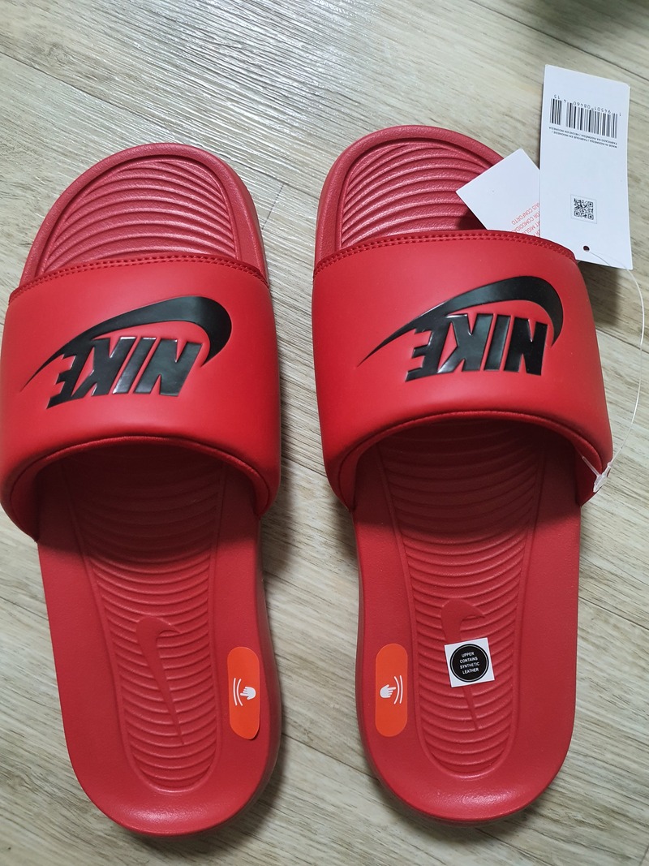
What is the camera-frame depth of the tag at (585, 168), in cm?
29.5
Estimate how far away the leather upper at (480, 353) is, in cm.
26.3
